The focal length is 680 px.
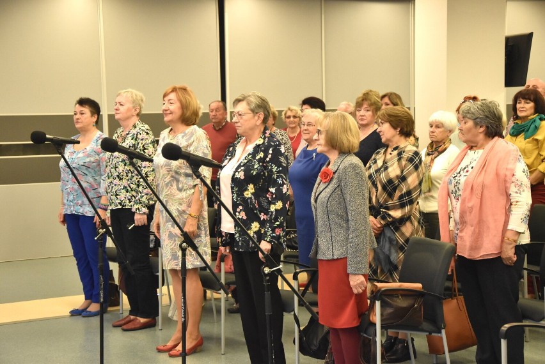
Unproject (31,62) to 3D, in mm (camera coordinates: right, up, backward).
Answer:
(-2778, 1376, -7863)

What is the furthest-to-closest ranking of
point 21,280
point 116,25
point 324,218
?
point 116,25 > point 21,280 > point 324,218

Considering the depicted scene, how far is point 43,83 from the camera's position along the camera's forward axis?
793 centimetres

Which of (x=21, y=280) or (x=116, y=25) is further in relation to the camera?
(x=116, y=25)

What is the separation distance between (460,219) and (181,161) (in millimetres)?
1741

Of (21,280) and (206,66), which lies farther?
(206,66)

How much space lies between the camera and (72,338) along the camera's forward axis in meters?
4.91

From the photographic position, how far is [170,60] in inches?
334

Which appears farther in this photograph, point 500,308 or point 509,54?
point 509,54

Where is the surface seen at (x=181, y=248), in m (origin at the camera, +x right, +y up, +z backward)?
(-0.42, -0.30, -3.13)

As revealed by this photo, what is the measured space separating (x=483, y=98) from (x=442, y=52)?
2.10 ft

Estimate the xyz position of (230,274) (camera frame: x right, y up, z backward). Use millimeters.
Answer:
(-298, -662, -4848)

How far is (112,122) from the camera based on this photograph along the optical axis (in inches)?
325

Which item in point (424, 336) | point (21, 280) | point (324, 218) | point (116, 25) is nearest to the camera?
point (324, 218)

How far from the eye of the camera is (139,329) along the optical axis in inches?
200

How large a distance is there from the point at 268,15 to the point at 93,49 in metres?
2.34

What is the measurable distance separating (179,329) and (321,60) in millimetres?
5566

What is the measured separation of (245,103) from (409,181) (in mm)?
1043

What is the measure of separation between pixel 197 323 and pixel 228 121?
3891mm

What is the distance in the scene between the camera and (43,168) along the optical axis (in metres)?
8.04

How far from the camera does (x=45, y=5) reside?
26.0 ft

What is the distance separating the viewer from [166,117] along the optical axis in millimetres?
4375

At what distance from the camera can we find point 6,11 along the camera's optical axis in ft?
25.3
